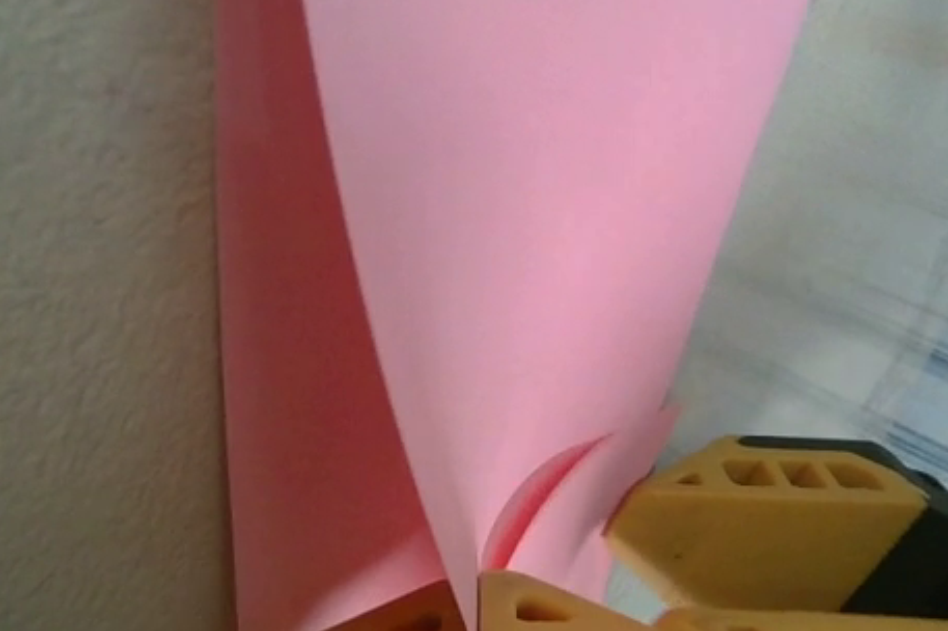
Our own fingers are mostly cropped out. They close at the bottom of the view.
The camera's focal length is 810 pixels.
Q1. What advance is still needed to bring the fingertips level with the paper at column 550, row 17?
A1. 1.6cm

